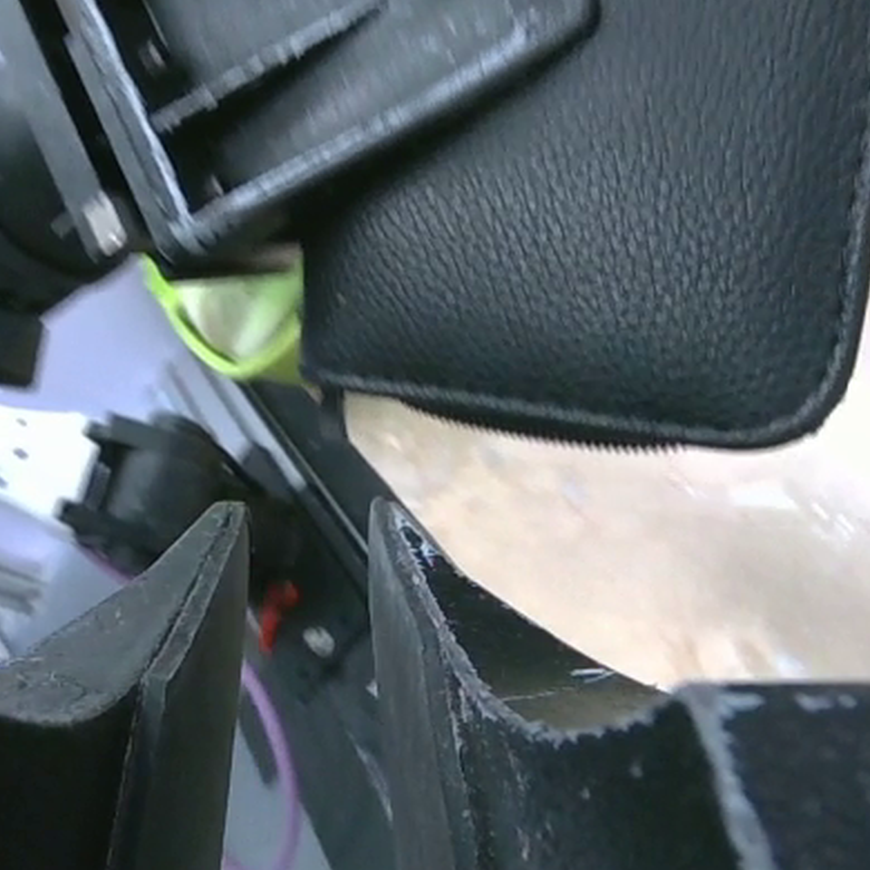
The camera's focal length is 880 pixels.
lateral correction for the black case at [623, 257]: right: 5.2 cm
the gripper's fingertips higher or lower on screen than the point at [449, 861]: higher
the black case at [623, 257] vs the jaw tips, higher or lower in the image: higher
